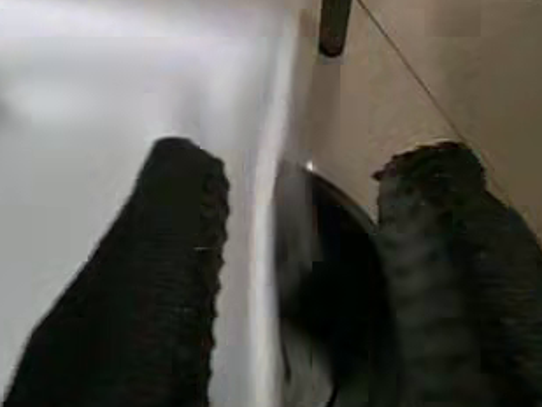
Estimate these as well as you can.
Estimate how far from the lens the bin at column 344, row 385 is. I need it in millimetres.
610 mm
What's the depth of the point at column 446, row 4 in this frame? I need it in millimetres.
774 mm
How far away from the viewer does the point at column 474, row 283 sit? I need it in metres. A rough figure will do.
0.07 m
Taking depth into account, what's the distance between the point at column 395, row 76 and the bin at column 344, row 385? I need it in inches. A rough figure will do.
13 in
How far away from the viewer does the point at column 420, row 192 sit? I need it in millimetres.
81 mm
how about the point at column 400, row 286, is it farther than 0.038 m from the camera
Yes
